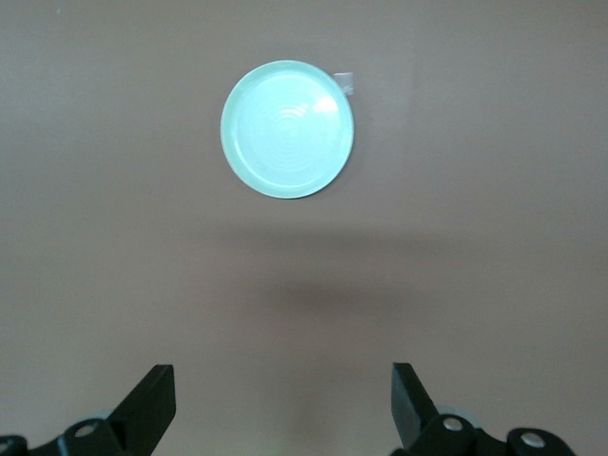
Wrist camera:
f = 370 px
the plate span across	189 millimetres
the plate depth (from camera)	520 millimetres
